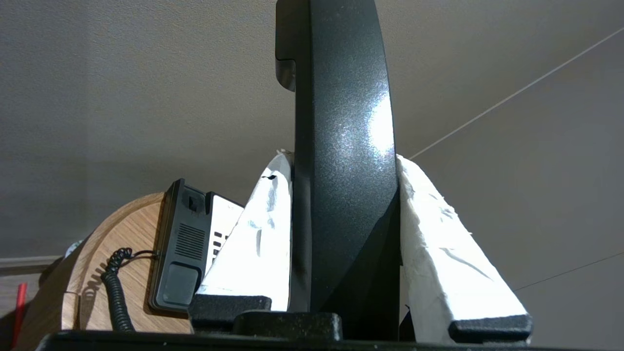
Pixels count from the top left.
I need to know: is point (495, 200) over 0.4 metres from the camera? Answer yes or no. yes
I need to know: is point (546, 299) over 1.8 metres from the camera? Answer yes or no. no
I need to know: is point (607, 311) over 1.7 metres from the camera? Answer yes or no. no
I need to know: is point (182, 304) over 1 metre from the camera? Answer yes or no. no
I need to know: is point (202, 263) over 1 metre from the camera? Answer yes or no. no
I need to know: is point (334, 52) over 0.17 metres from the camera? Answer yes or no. no
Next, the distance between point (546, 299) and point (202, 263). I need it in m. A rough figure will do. 0.82
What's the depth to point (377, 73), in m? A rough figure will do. 0.12
